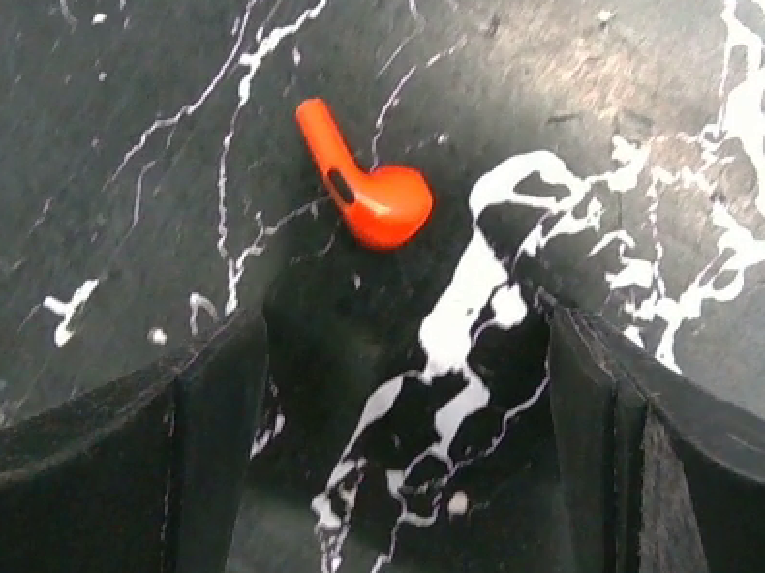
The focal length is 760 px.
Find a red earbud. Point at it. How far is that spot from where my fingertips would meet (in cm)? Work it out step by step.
Where the fingertips would meet: at (407, 323), depth ~ 14.9 cm
Red earbud: at (384, 202), depth ~ 14.1 cm
Ahead = object depth - fingertip depth = 14.1 - 14.9 = -0.8 cm
Right of the fingertips ~ -0.4 cm
Down from the fingertips ~ -2.3 cm
Straight-line distance = sqrt(ahead**2 + right**2 + down**2) = sqrt((-0.8)**2 + (-0.4)**2 + (-2.3)**2) = 2.5 cm
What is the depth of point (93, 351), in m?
0.162
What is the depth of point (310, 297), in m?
0.157
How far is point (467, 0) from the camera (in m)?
0.147
